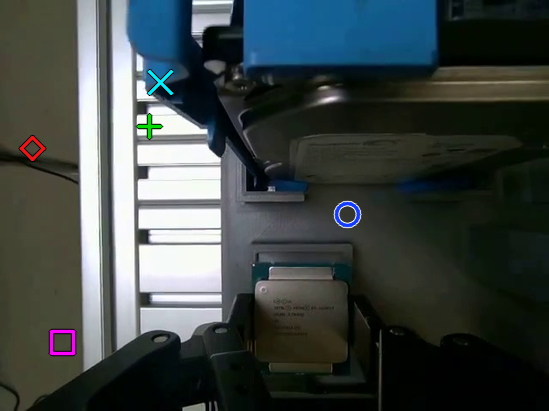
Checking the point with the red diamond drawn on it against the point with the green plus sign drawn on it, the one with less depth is the point with the green plus sign drawn on it.
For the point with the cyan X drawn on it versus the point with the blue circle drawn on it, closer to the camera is the point with the cyan X drawn on it.
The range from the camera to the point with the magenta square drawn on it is 1.08 meters.
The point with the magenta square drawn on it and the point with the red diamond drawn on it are 0.64 meters apart.
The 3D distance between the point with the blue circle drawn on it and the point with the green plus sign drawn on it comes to 0.13 meters.
